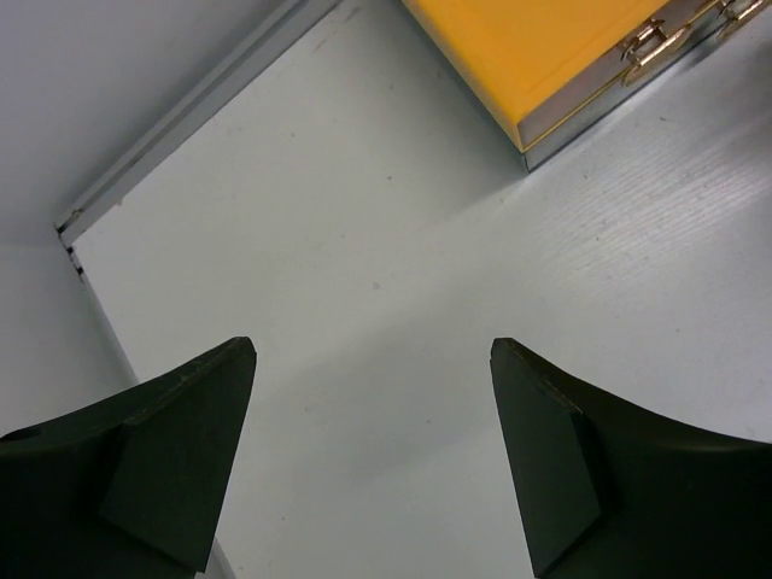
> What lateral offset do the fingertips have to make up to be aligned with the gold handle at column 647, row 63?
right: 14.4cm
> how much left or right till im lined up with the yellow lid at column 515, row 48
right: 7.1cm
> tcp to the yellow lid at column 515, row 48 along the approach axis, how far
16.8cm
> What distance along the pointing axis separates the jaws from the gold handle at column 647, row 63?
17.3cm
